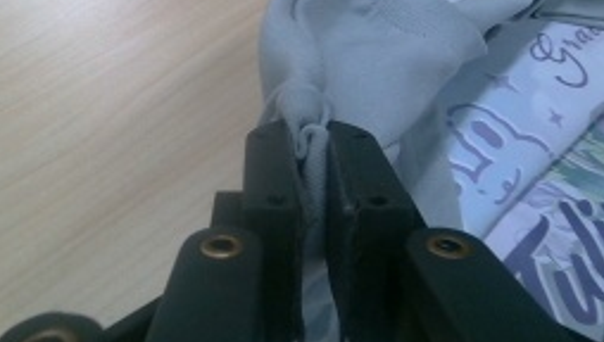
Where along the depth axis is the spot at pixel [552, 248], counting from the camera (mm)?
198mm
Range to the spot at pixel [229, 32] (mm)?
247mm
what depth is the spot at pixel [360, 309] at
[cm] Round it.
8cm
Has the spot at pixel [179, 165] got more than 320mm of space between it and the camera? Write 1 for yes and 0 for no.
0
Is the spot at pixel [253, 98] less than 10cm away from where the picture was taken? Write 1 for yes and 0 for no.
0
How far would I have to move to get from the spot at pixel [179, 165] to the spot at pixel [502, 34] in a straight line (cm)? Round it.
15cm
